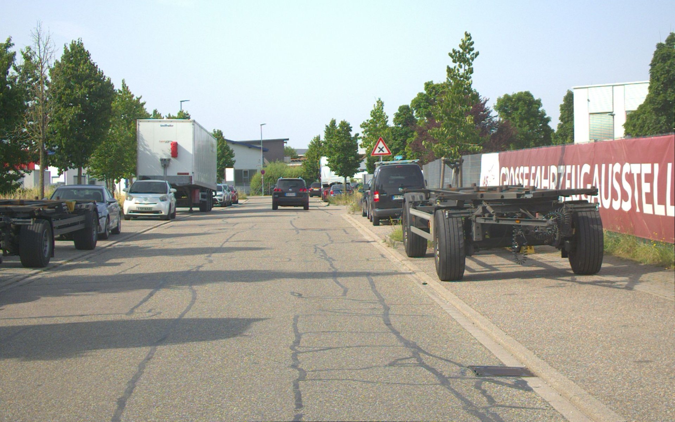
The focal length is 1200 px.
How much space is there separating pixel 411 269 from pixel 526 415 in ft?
41.0

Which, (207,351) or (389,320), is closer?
(207,351)

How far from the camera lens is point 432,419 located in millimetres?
7968

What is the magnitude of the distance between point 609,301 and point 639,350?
3.77 m

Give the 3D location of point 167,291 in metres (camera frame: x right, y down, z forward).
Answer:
(-2.42, 1.22, 17.41)

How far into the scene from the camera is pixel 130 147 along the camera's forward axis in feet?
171

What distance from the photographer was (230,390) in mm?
9023

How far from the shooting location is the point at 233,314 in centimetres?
1409

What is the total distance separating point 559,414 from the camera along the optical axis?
8240 millimetres

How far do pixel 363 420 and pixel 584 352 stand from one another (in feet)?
10.9

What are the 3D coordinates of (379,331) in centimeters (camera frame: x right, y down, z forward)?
(46, 129, 1257)

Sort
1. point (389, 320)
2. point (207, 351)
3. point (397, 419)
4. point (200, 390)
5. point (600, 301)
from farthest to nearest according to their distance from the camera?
point (600, 301) > point (389, 320) > point (207, 351) > point (200, 390) > point (397, 419)

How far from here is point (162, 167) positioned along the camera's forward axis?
176 feet

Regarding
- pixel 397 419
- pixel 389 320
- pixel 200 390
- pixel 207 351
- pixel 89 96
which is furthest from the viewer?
pixel 89 96

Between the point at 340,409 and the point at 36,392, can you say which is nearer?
the point at 340,409

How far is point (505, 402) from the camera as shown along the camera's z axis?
871 centimetres

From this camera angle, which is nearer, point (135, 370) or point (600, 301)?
point (135, 370)

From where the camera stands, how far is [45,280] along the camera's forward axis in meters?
20.0

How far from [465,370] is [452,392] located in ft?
3.46

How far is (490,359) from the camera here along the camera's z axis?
421 inches

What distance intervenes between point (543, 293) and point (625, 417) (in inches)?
308

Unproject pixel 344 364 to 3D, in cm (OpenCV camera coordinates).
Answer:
(8, 134, 1032)

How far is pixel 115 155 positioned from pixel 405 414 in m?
45.6
